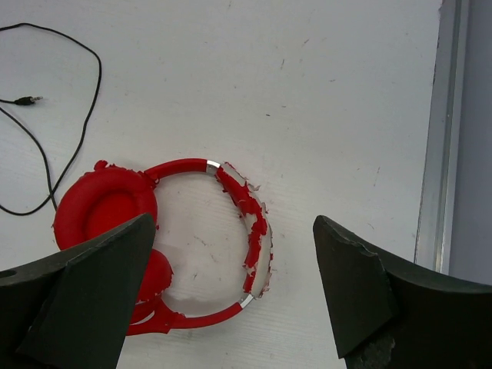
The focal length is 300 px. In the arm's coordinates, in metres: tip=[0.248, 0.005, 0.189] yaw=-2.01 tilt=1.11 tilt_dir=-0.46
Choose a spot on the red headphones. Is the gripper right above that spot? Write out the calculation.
Red headphones: pixel (110, 195)
Where the gripper would land: (233, 241)
Gap right in the picture ≈ -0.111 m
Gap up in the picture ≈ 0.035 m
Picture right, in the arm's axes = (cos(yaw), sin(yaw)) = (cos(-2.01), sin(-2.01)) = (-0.425, -0.905)
Picture up, in the arm's axes = (-sin(yaw), cos(yaw)) = (0.905, -0.425)
Move = gap right × picture right + gap up × picture up = -0.111 × (-0.425, -0.905) + 0.035 × (0.905, -0.425) = (0.079, 0.086) m
Goal = tip + move = (0.248, 0.005) + (0.079, 0.086) = (0.327, 0.091) m
Length of the move = √(0.079² + 0.086²) = 0.117 m
Lined up (within 0.02 m)? 0.117 ≥ 0.02, so no
